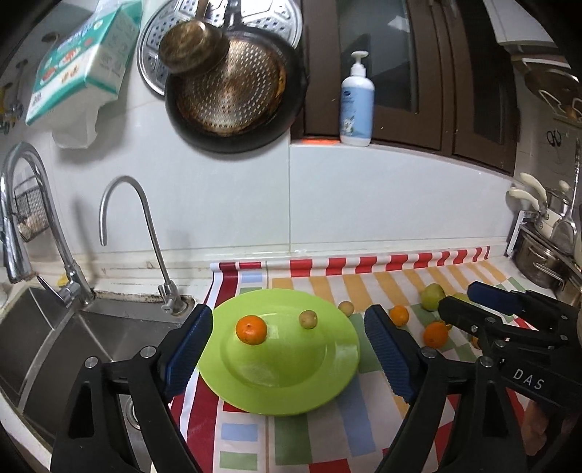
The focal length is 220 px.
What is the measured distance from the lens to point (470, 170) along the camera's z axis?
372 millimetres

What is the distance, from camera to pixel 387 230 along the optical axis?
0.437 m

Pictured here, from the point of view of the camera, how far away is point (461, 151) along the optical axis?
41.1cm

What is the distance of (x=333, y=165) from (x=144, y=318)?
17.76 inches

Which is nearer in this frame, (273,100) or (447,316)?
(447,316)

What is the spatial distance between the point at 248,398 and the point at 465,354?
32.7 centimetres

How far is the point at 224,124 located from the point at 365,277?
1.254 feet

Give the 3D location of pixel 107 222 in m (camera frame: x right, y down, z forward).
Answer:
(-0.407, -0.057, 0.379)

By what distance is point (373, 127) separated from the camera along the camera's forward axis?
1.294ft

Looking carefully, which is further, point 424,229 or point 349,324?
point 424,229

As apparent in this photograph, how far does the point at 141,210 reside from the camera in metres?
0.377

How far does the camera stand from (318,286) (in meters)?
0.418

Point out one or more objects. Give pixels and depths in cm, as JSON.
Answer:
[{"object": "green apple", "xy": [433, 297], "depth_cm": 32.1}, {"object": "green plate", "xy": [310, 392], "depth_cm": 21.8}, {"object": "small yellowish fruit", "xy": [307, 320], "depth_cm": 31.0}, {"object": "curved tap", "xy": [152, 232], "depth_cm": 30.0}, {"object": "striped mat", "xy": [327, 436], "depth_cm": 17.6}, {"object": "orange", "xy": [251, 329], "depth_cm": 27.7}]

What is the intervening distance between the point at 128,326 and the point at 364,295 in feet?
1.490

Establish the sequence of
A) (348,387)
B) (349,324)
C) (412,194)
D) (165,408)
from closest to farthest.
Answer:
(165,408) → (348,387) → (349,324) → (412,194)

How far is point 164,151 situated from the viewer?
32.8 centimetres

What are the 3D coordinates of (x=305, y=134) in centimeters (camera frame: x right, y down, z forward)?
(3.4, -22.3, 40.2)

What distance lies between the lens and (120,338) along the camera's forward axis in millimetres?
302
